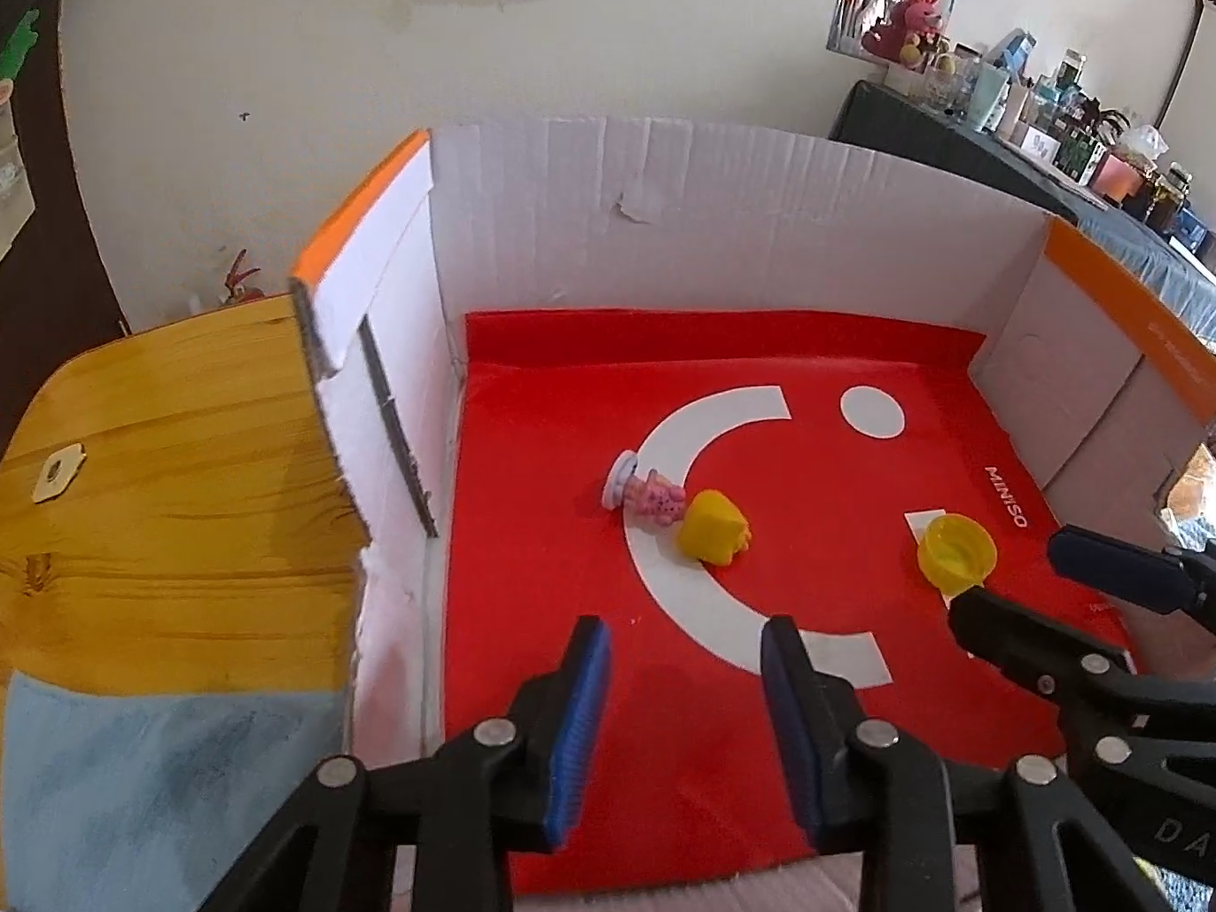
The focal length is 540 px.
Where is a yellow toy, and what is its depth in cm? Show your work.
Location: (715, 537)
Endpoints: (683, 515), (747, 547)
Size in the image = √((747 - 683)² + (547 - 515)²) = 72 px
Actual size ≈ 2.4 cm
Depth = focal length × actual size / size in the image = 540 × 2.4 / 72 = 18.0 cm
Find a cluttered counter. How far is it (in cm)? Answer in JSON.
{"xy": [1083, 145], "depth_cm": 79.7}
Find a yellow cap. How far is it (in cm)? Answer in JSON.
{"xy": [954, 557], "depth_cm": 18.5}
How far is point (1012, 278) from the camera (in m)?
0.223
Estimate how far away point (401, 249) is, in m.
0.129
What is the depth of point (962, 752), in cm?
14.3
